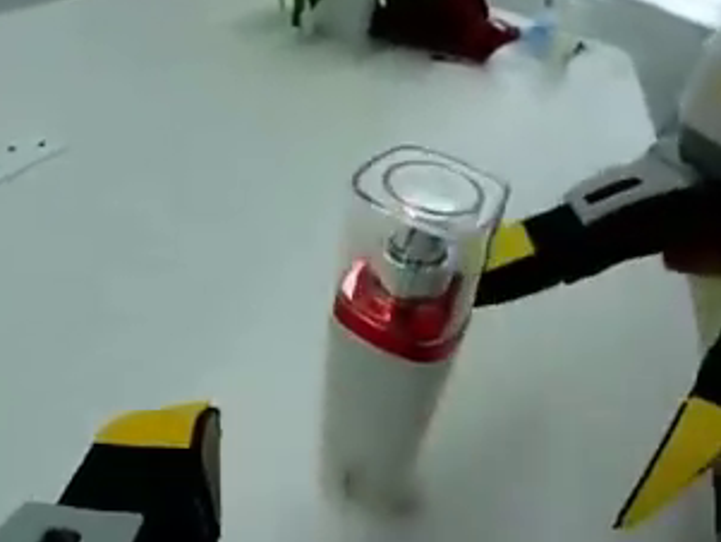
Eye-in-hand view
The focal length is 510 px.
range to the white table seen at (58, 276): 0.31 m
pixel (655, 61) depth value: 1.83 m
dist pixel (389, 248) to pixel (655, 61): 2.31 m
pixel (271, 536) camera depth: 0.21 m
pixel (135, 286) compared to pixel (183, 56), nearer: pixel (135, 286)
